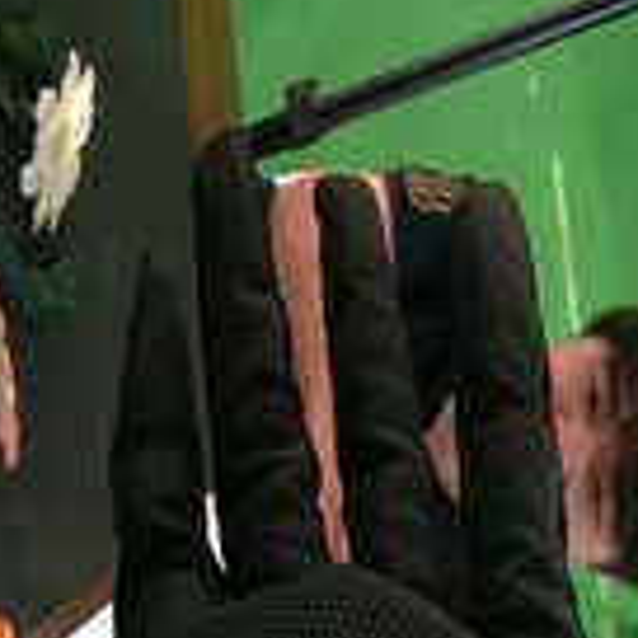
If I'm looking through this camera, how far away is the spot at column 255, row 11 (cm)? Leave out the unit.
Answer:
147.7
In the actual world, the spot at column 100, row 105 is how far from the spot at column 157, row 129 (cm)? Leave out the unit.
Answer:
5.8
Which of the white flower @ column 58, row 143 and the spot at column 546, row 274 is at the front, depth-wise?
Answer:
white flower @ column 58, row 143
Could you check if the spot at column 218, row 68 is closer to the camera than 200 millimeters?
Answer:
no
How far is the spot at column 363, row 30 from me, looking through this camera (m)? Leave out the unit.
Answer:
1.427
